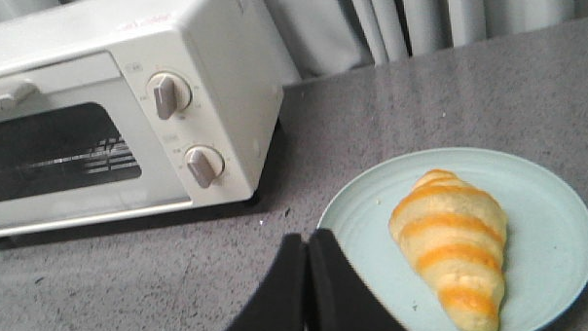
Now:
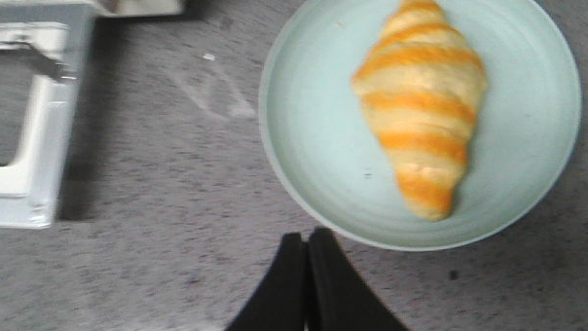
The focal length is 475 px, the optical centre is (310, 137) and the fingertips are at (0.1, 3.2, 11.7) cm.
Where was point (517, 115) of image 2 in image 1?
[544, 247]
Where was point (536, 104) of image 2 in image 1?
[559, 237]
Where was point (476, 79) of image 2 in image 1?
[493, 209]
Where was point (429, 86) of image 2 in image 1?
[451, 209]
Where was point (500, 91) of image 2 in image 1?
[524, 232]
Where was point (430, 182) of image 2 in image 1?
[469, 289]
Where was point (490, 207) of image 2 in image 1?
[539, 321]
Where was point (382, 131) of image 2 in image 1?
[418, 256]
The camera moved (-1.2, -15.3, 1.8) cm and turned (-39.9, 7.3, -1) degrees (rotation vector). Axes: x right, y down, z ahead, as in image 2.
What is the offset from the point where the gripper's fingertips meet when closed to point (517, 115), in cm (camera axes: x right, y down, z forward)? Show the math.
Match in image 1: (544, 247)
Lens distortion: small
Without the rotation = (544, 247) rotated by (39.9, -7.3, 1) degrees = (489, -97)
Disparity in y = -97 − 115 = -212 px
Pixels from centre = -97 − 137 = -234 px
Depth = (focal length × move down − pixels from centre × move ahead) ÷ disparity = (475 × (-15.3) − (-234) × 1.8) ÷ (-212) = (-7267.5 − (-421.2)) ÷ (-212) = -6846.3 ÷ (-212) = 32.3 cm
Right of the camera ≈ 13.9 cm
Down from the camera ≈ -1.5 cm
From the fingertips = (right, down, depth) − fingertips = (13.9, -1.5, 32.3) − (0.1, 3.2, 11.7) = (13.8, -4.7, 20.6) cm
Between the fingers? no
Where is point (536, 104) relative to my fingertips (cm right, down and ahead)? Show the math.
Match in image 1: (559, 237)
Lens distortion: small
Without the rotation = (559, 237) rotated by (39.9, -7.3, 1) degrees = (506, -107)
Disparity in y = -107 − 104 = -211 px
Pixels from centre = -107 − 137 = -244 px
Depth = (focal length × move down − pixels from centre × move ahead) ÷ disparity = (475 × (-15.3) − (-244) × 1.8) ÷ (-211) = (-7267.5 − (-439.2)) ÷ (-211) = -6828.3 ÷ (-211) = 32.4 cm
Right of the camera = (x − centre x) × depth ÷ focal length = (536 − 310) × 32.4 ÷ 475 = 15.4 cm
Down from the camera = (y − centre y) × depth ÷ focal length = (104 − 137) × 32.4 ÷ 475 = -2.3 cm
From the fingertips = (right, down, depth) − fingertips = (15.4, -2.3, 32.4) − (0.1, 3.2, 11.7) = (15.3, -5.5, 20.7) cm
Between the fingers? no
